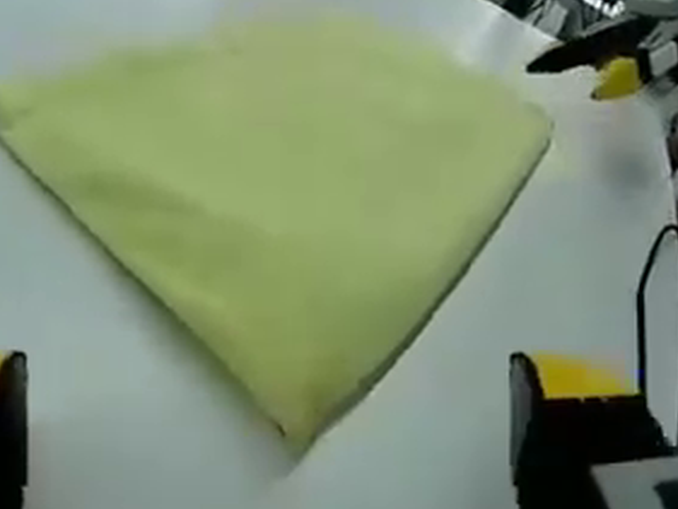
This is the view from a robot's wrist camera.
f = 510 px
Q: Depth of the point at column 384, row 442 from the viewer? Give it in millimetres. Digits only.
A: 168
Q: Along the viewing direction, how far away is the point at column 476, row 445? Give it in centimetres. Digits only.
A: 17.9
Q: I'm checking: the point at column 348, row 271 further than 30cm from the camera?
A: no
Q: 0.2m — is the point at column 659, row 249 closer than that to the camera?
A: no
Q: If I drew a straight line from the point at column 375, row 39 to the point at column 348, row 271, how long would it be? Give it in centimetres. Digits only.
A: 28.2
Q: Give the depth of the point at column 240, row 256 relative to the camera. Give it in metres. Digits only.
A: 0.199
